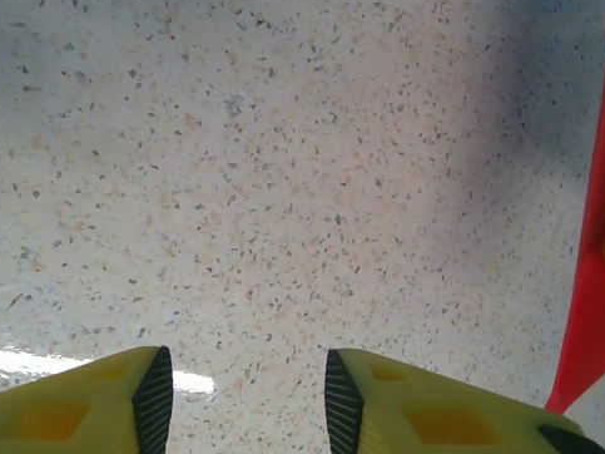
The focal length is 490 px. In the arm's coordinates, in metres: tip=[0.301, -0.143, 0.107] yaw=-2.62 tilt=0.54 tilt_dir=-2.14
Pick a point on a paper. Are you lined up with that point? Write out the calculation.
Paper: pixel (604, 218)
Spot straight below the gripper: (122, 232)
Offset right in the picture ≈ 0.174 m
Offset up in the picture ≈ 0.000 m
Picture right, in the arm's axes = (cos(yaw), sin(yaw)) = (cos(-2.62), sin(-2.62)) = (-0.867, -0.498)
Picture up, in the arm's axes = (-sin(yaw), cos(yaw)) = (0.498, -0.867)
Move = offset right * picture right + offset up * picture up = 0.174 * (-0.867, -0.498) + 0.000 * (0.498, -0.867) = (-0.151, -0.087) m
Target = tip + move = (0.301, -0.143) + (-0.151, -0.087) = (0.150, -0.230) m
Distance to move = sqrt((-0.151)^2 + (-0.087)^2) = 0.174 m
Lined up (within 0.02 m)? 0.174 >= 0.02, so no
